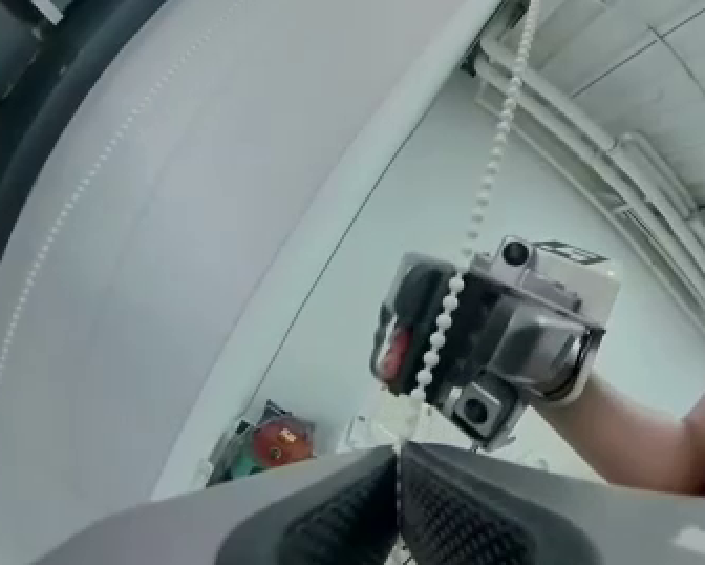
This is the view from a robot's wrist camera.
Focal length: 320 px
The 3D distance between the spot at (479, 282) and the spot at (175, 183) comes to 21.9 cm.
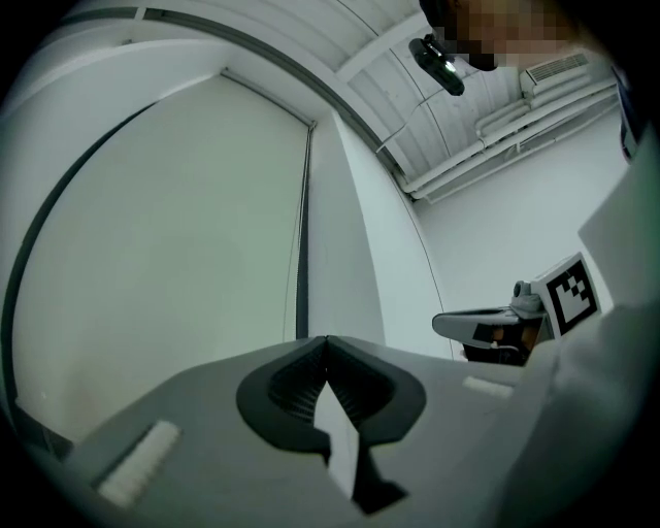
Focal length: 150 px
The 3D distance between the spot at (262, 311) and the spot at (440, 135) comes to 209.6 cm.
